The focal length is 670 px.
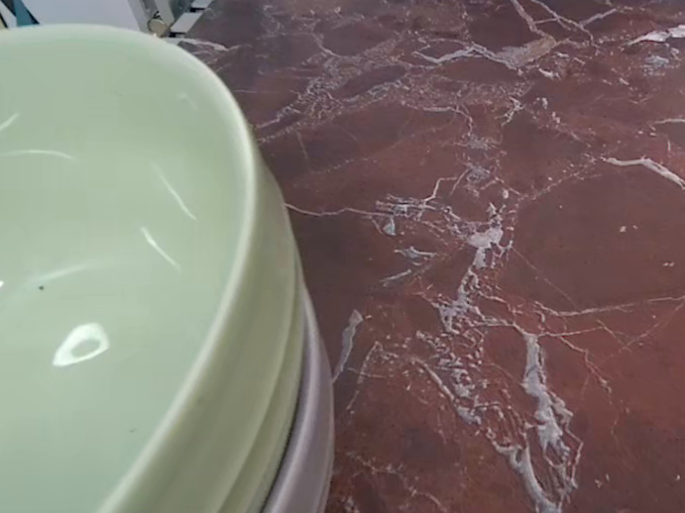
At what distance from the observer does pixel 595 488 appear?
0.619 feet

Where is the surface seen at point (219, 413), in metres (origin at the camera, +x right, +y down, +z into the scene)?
(-0.017, 0.022, 0.110)

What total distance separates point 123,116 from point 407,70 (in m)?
0.204

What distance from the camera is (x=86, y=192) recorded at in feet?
0.642

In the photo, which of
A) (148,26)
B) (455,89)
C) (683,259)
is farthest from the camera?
(148,26)

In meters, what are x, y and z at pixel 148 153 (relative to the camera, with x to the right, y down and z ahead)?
(-0.045, -0.024, 0.181)

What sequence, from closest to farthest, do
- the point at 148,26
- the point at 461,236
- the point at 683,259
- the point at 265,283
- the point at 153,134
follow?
1. the point at 265,283
2. the point at 153,134
3. the point at 683,259
4. the point at 461,236
5. the point at 148,26

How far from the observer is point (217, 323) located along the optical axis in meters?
0.109

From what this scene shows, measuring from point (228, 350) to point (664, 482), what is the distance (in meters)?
0.143

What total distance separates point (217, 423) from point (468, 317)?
0.146m

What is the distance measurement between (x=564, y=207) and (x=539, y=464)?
0.109 meters

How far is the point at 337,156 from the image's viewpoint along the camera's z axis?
0.316 m

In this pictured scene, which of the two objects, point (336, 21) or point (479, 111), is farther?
point (336, 21)

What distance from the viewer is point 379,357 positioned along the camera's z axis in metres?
0.238

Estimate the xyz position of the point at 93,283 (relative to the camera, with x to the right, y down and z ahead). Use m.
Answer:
(-0.064, 0.007, 0.202)

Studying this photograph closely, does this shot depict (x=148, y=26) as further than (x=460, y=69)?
Yes

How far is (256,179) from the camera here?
0.127 metres

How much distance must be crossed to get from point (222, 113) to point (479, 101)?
0.686ft

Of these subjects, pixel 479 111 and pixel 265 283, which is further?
pixel 479 111

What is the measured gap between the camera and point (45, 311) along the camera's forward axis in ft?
0.664

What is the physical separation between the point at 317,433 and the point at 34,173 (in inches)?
4.01

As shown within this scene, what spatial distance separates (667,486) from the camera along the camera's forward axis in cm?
18.3

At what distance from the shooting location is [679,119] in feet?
0.942
